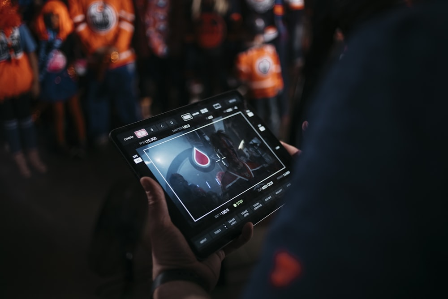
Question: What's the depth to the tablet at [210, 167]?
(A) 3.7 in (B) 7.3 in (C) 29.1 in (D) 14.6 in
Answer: C

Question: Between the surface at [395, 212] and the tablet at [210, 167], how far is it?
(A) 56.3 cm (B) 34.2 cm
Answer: B

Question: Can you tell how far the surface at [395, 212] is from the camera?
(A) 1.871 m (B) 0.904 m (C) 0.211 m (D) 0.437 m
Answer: D

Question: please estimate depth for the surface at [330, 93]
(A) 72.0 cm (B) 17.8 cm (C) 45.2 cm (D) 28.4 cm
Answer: C

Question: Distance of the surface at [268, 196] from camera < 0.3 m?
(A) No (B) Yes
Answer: A

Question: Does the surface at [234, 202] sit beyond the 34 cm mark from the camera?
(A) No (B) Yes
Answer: B

